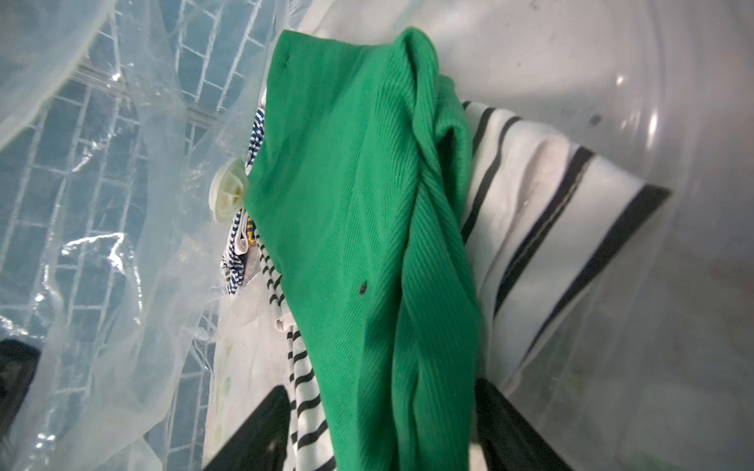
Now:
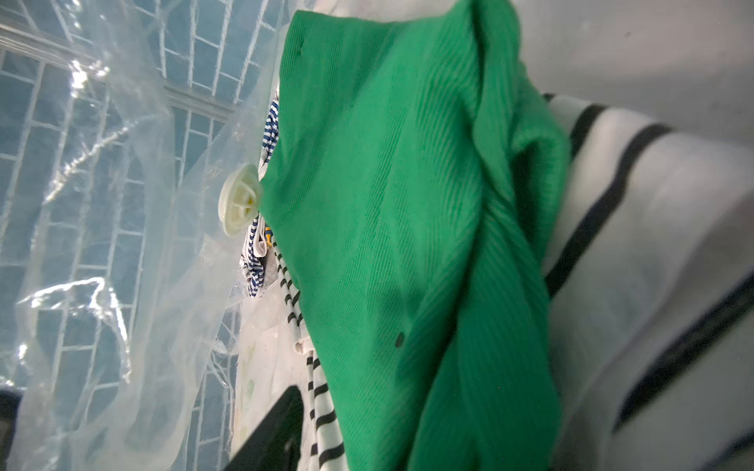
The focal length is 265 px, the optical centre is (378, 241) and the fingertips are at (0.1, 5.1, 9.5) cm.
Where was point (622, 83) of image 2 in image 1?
[516, 97]
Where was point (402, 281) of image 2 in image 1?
[368, 242]
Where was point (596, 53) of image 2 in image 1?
[501, 77]
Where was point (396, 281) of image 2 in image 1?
[363, 244]
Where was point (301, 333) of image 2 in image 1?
[282, 311]
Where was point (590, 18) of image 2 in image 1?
[499, 53]
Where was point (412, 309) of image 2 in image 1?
[374, 261]
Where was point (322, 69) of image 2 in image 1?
[305, 80]
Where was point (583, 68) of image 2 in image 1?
[494, 87]
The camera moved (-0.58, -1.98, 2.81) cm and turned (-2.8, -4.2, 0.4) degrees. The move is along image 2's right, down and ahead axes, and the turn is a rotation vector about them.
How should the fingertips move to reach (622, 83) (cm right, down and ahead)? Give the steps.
Match in image 1: (516, 97)
Lens distortion: small
With the camera's turn undone = (516, 97) rotated by (2.8, 4.2, -0.4) degrees = (545, 72)
Shift in x = 545 − 622 = -77 px
Pixels from centre = 545 − 378 = 167 px
Depth = (focal length × move right − pixels from centre × move ahead) / shift = (265 × (-0.58) − 167 × 2.81) / (-77) = (-153.7 − 469.27) / (-77) = -622.97 / (-77) = 8.1 cm
Right of the camera ≈ 7.5 cm
Down from the camera ≈ -4.5 cm
Offset = (right, down, depth) − fingertips = (7.5, -4.5, 8.1) − (0.1, 5.1, 9.5) = (7.4, -9.6, -1.4) cm
Would closing now pinch that exact spot? no
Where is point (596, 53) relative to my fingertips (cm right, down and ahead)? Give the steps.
Match in image 1: (501, 77)
Lens distortion: small
With the camera's turn undone = (501, 77) rotated by (2.8, 4.2, -0.4) degrees = (529, 51)
Shift in x = 529 − 596 = -67 px
Pixels from centre = 529 − 378 = 151 px
Depth = (focal length × move right − pixels from centre × move ahead) / shift = (265 × (-0.58) − 151 × 2.81) / (-67) = (-153.7 − 424.31) / (-67) = -578.01 / (-67) = 8.6 cm
Right of the camera ≈ 7.1 cm
Down from the camera ≈ -5.7 cm
Offset = (right, down, depth) − fingertips = (7.1, -5.7, 8.6) − (0.1, 5.1, 9.5) = (7.0, -10.8, -0.9) cm
Would closing now pinch that exact spot? no
